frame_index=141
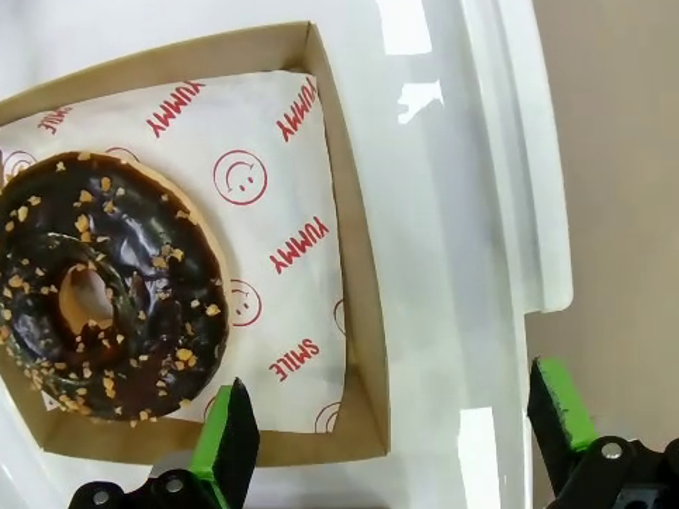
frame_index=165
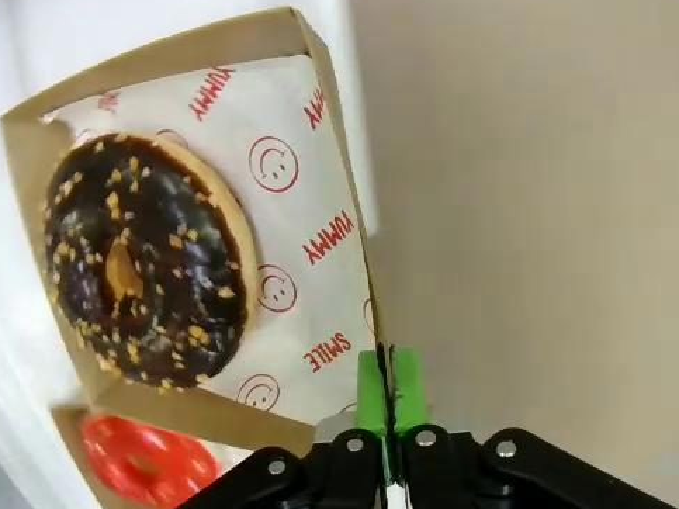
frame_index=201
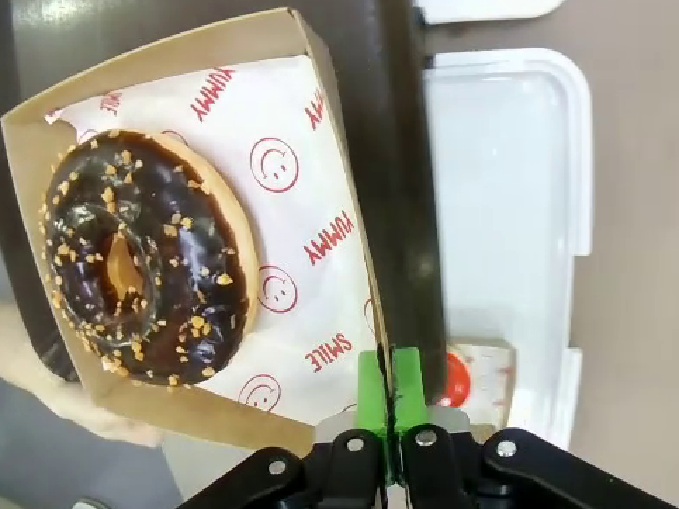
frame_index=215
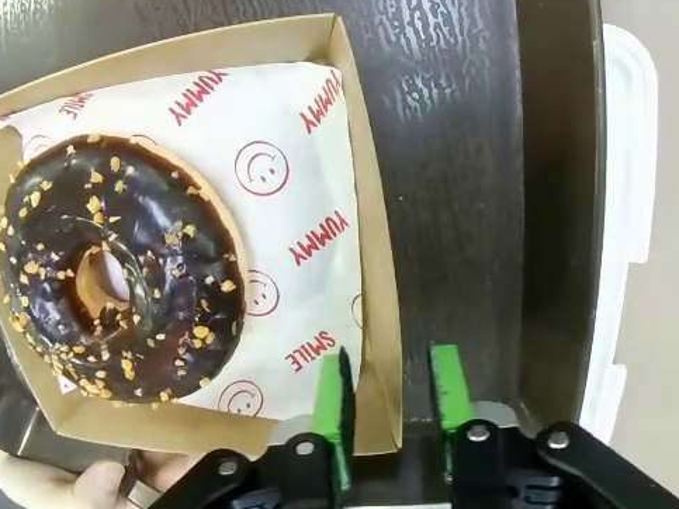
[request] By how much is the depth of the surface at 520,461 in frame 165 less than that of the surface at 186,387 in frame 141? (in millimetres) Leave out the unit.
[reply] 58
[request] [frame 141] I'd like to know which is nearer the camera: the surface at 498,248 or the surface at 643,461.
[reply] surface at 643,461
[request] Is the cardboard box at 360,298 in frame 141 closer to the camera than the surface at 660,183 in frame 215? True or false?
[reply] True.
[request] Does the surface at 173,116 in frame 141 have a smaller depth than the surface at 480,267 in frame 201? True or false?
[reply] True.
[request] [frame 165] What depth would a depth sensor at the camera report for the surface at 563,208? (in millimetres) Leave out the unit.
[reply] 243
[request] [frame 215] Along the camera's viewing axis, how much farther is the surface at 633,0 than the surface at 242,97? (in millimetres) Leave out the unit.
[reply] 159
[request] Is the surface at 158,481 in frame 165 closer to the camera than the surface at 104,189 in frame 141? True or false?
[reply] False.
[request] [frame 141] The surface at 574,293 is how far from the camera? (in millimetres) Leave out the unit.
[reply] 171
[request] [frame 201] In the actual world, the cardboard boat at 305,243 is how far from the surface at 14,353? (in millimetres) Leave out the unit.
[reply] 379
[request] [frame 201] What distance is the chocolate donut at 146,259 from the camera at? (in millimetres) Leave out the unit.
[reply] 152
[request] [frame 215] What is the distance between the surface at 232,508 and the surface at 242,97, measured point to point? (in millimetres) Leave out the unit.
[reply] 110
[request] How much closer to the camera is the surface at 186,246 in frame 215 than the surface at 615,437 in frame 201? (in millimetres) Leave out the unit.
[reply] 362
